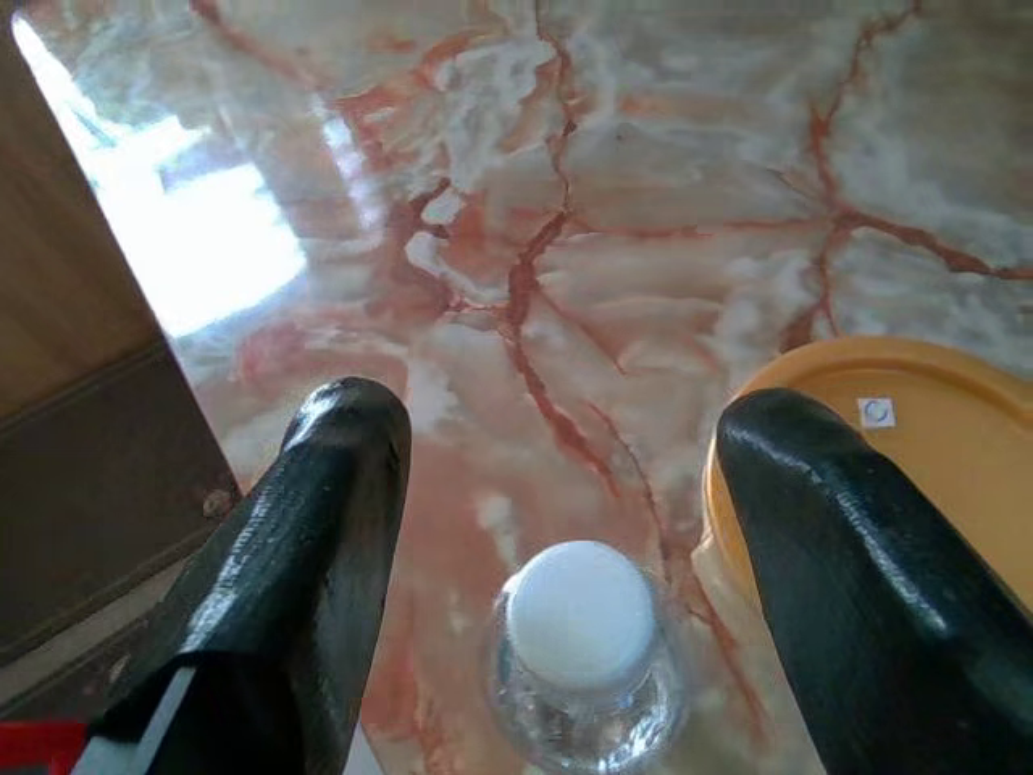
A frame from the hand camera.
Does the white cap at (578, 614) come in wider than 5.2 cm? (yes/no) No
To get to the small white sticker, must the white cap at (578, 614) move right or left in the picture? Right
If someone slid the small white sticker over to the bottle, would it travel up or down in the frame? Down
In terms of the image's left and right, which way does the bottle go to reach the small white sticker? Right
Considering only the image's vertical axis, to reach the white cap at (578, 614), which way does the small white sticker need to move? Down
